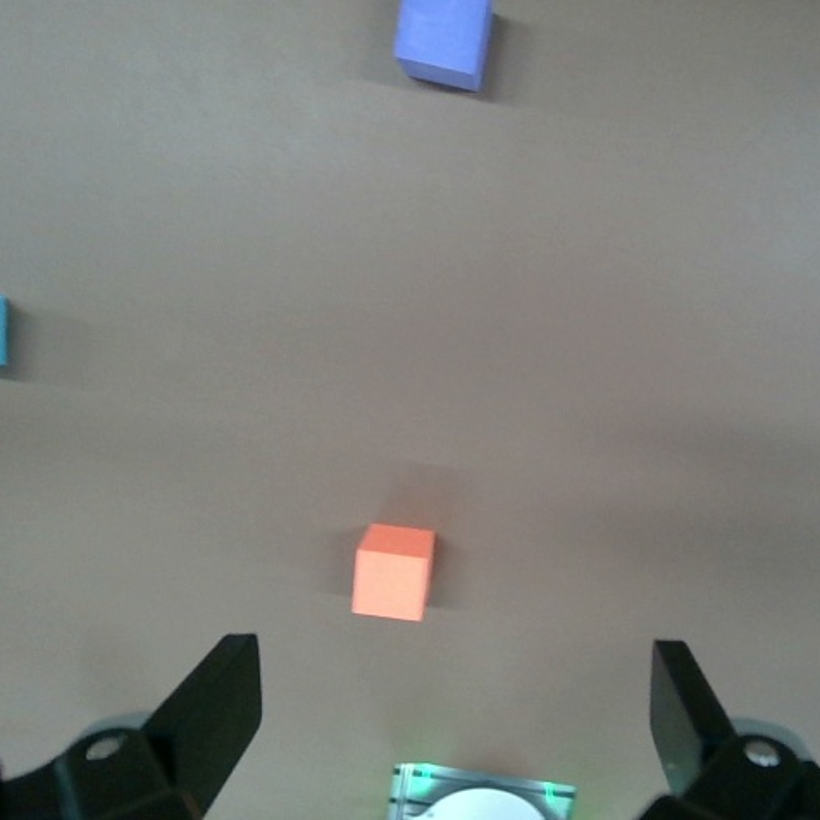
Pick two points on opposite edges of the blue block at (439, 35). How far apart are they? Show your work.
Physical size: about 6.7 cm
Edge pixels: (398, 29), (488, 43)
Size in the image = sqrt((488 - 398)^2 + (43 - 29)^2) = 91 px
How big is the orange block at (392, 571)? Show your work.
Physical size: about 8.2 cm
Edge pixels: (386, 617), (398, 527)
Size in the image = sqrt((398 - 386)^2 + (617 - 527)^2) = 91 px
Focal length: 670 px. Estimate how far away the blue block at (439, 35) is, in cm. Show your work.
Distance from the camera = focal length * physical size / size in the image = 670 * 6.7 / 91 = 49.3 cm
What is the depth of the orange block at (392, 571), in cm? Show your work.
Distance from the camera = focal length * physical size / size in the image = 670 * 8.2 / 91 = 60.4 cm
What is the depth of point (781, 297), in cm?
58.1
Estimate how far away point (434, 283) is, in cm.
58.1
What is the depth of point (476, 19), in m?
0.48
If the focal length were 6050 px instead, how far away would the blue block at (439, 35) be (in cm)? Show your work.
Distance from the camera = focal length * physical size / size in the image = 6050 * 6.7 / 91 = 445.4 cm
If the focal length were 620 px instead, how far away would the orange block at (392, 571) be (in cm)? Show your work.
Distance from the camera = focal length * physical size / size in the image = 620 * 8.2 / 91 = 55.9 cm
